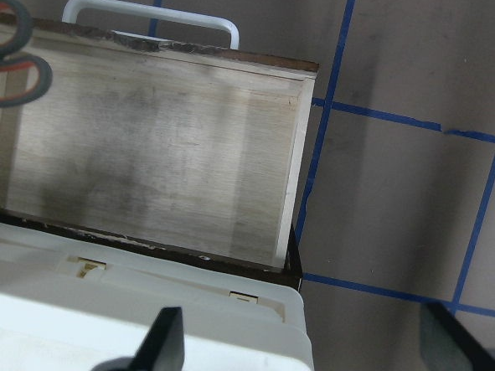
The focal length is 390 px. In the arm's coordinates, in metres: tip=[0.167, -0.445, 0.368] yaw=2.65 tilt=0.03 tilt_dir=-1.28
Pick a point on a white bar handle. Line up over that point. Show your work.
White bar handle: pixel (214, 23)
Where the gripper would land: (287, 217)
Error right in the image ≈ -0.067 m
Error up in the image ≈ 0.182 m
Image right, in the arm's axes = (cos(yaw), sin(yaw)) = (cos(2.65), sin(2.65)) = (-0.882, 0.472)
Image up, in the arm's axes = (-sin(yaw), cos(yaw)) = (-0.472, -0.882)
Move = error right × image right + error up × image up = -0.067 × (-0.882, 0.472) + 0.182 × (-0.472, -0.882) = (-0.027, -0.192) m
Goal = tip + move = (0.167, -0.445) + (-0.027, -0.192) = (0.140, -0.637) m
Length of the move = √((-0.027)² + (-0.192)²) = 0.194 m
Lined up already (within 0.02 m)? 0.194 ≥ 0.02, so no
